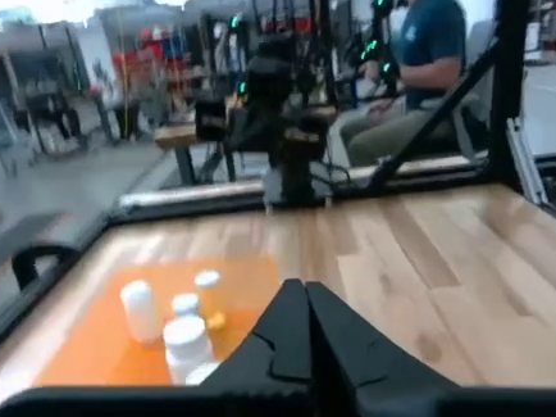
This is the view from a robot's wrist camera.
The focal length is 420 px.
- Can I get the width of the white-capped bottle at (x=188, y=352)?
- 38 mm.
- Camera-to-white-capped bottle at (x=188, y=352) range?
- 338 mm.
